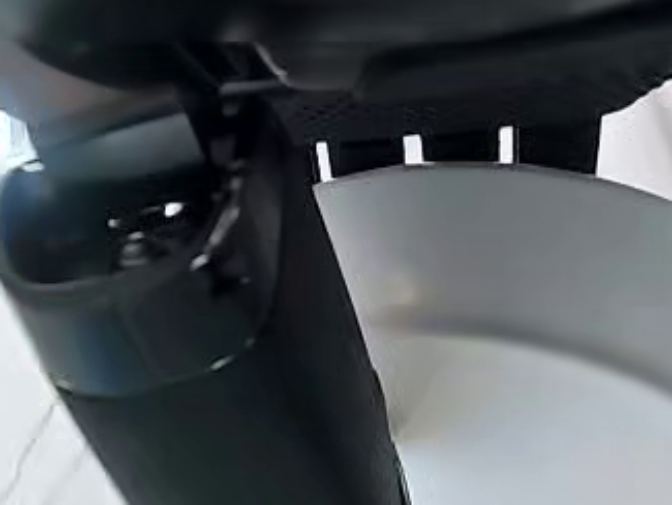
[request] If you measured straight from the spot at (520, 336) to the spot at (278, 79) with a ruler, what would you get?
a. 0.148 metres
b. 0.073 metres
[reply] b
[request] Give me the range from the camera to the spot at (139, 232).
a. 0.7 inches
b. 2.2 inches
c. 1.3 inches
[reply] b
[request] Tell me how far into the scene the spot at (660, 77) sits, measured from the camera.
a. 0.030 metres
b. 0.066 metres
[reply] b
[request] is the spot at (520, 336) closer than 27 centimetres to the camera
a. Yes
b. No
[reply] a
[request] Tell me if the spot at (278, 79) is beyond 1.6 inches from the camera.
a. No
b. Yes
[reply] b
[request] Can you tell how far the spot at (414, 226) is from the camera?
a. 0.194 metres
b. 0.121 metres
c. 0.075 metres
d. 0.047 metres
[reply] b
